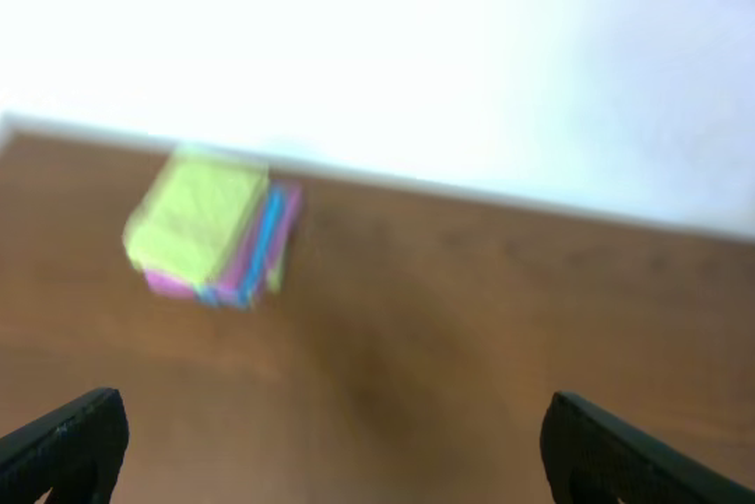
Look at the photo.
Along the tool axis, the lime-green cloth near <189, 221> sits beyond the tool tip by 0.401 m.
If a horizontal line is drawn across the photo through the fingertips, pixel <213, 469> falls below it.
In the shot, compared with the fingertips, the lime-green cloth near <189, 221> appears higher.
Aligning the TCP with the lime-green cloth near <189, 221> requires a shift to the left.
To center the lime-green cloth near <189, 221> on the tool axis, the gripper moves 0.158 m to the left and 0.121 m down.
